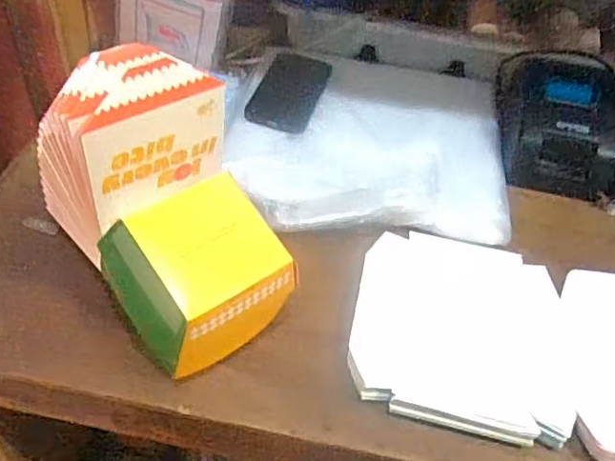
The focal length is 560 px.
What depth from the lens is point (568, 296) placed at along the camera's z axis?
519 millimetres

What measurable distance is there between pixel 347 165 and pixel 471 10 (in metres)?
0.30

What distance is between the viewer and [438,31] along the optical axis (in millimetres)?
725

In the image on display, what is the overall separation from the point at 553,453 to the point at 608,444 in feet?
0.13

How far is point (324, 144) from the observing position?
2.063 feet

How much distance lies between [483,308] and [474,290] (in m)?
0.02

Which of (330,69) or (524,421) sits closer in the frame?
(524,421)

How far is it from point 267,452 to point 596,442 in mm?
488

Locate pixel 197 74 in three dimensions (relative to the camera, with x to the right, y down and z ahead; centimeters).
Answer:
(-7.4, -10.5, 37.8)

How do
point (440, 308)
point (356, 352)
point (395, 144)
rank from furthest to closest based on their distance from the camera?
1. point (395, 144)
2. point (440, 308)
3. point (356, 352)

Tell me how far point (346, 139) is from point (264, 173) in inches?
4.68

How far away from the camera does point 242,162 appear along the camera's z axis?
577 millimetres

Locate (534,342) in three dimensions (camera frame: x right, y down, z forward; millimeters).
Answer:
(197, 97, 492)

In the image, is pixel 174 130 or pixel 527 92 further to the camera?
pixel 527 92

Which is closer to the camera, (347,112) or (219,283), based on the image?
(219,283)

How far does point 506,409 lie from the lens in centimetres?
43.4

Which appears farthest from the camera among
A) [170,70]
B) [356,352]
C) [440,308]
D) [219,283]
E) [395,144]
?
[395,144]

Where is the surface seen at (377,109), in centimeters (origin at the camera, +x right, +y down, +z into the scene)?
(8.3, -14.6, 67.5)

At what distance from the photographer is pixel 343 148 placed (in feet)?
2.06

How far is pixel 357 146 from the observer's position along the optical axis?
2.078 ft

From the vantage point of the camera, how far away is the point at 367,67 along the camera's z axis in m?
0.71

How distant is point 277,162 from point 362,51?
0.23 m

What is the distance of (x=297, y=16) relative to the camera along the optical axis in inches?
27.63
